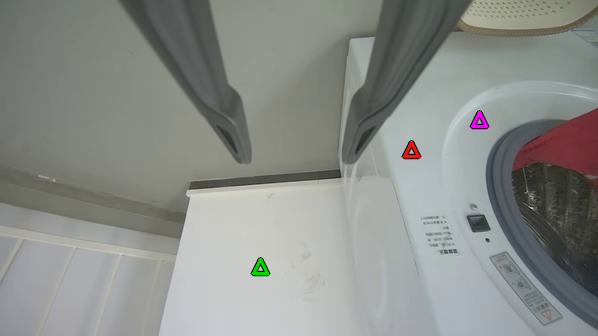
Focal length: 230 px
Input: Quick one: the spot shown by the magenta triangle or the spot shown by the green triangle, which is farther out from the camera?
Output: The spot shown by the green triangle.
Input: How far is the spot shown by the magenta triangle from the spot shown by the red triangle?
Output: About 6.5 inches.
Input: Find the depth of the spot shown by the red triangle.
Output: About 13.5 inches.
